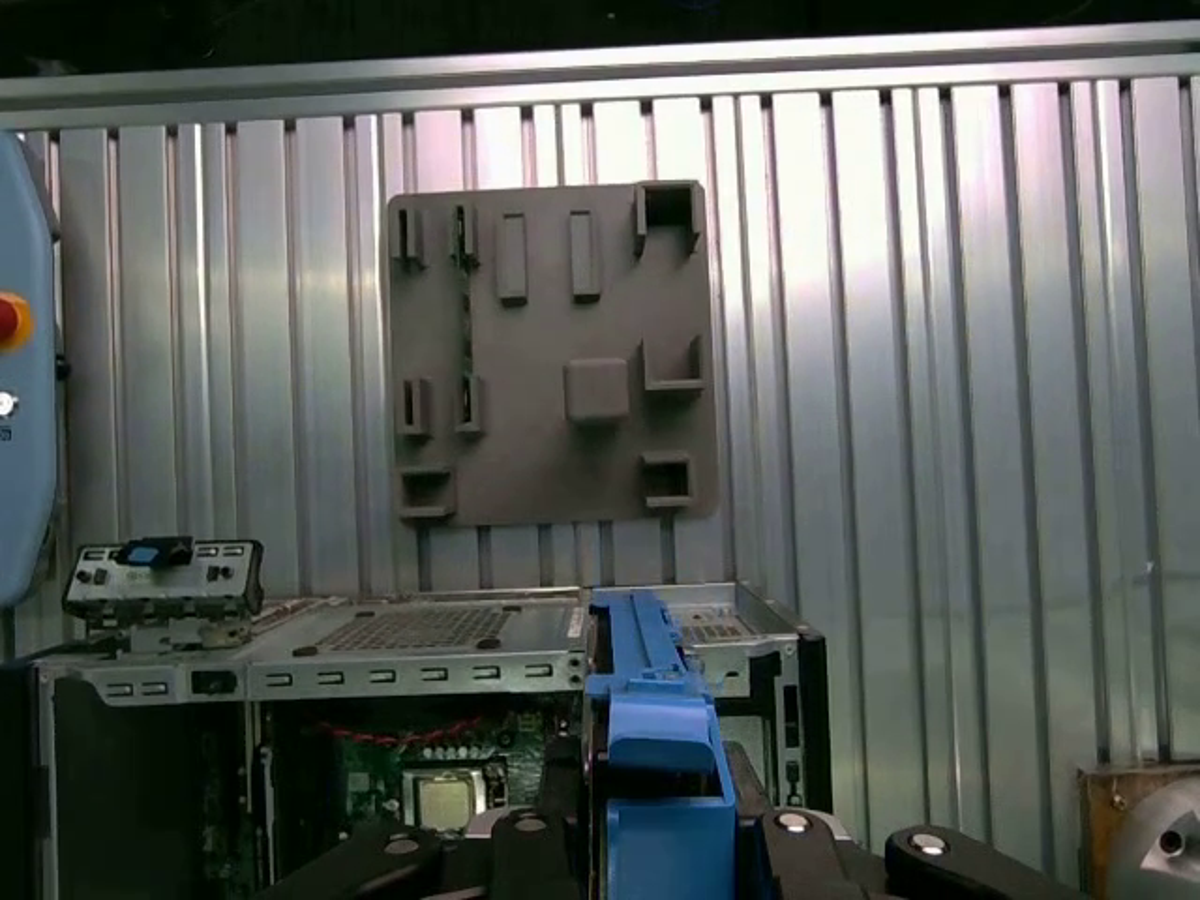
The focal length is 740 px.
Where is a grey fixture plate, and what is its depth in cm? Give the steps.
Pixel: (552, 308)
Endpoints: (545, 189), (559, 520)
Span in the image = √((559 - 545)² + (520 - 189)²) = 331 px
True span ≈ 21.4 cm
Distance = focal length · true span / span in the image = 740 · 21.4 / 331 = 47.8 cm
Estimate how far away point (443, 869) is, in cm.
10.2
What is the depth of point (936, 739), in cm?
48.1
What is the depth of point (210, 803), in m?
0.462
